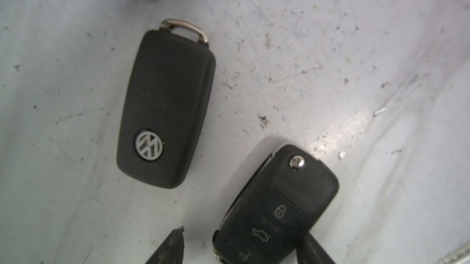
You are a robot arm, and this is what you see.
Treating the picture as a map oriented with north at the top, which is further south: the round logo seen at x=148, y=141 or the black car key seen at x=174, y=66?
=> the round logo
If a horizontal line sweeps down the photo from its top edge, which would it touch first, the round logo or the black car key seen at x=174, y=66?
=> the black car key
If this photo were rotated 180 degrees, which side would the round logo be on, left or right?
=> right
